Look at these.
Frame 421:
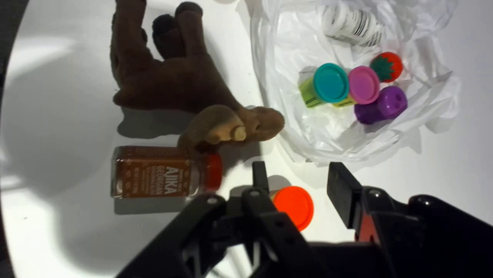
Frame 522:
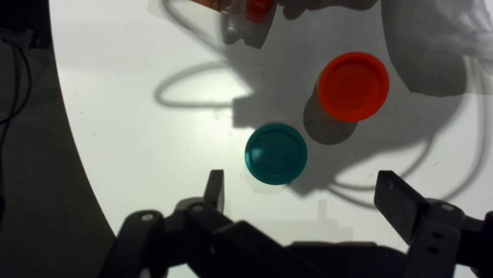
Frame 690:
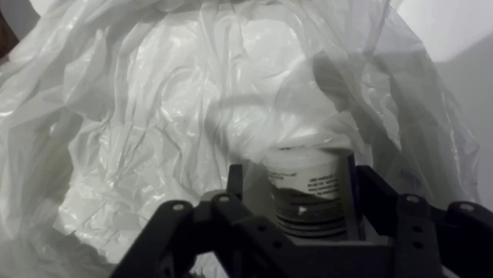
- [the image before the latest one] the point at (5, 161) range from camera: 120.6 cm
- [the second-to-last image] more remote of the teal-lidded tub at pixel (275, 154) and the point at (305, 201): the point at (305, 201)
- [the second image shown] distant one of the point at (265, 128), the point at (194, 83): the point at (194, 83)
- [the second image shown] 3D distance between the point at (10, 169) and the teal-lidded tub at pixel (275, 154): 144.0 cm
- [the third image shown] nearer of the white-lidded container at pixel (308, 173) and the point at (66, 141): the white-lidded container at pixel (308, 173)
